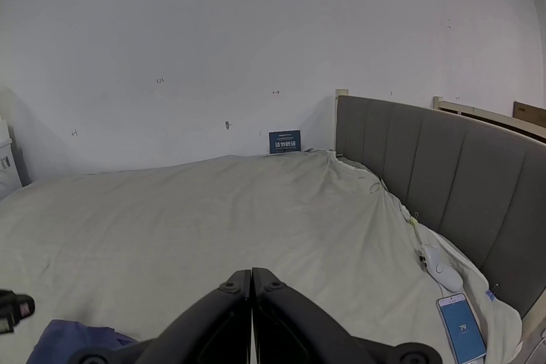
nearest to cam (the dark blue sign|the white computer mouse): The white computer mouse.
